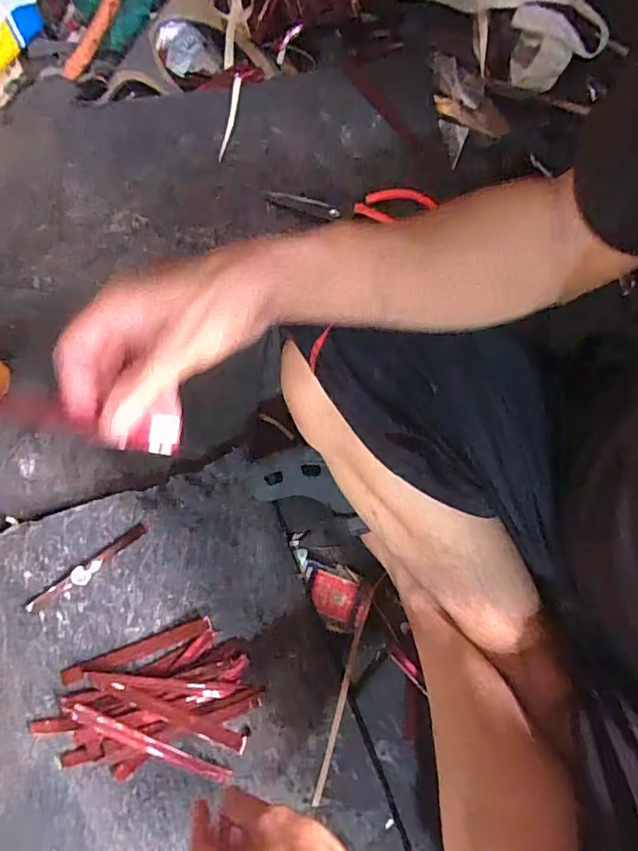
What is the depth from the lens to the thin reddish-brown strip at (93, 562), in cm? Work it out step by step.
Opposite edges: (27, 611), (146, 530)
Real size across the view ≈ 14.1 cm
Size in the image = √((146 − 27)² + (611 − 530)²) = 144 px
Focal length ≈ 540 px
Distance = focal length × real size ÷ size in the image = 540 × 14.1 ÷ 144 = 52.9 cm
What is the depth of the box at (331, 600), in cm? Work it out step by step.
Opposite edges: (309, 589), (357, 603)
Real size across the view ≈ 5.1 cm
Size in the image = √((357 − 309)² + (603 − 589)²) = 50 px
Distance = focal length × real size ÷ size in the image = 540 × 5.1 ÷ 50 = 55.1 cm
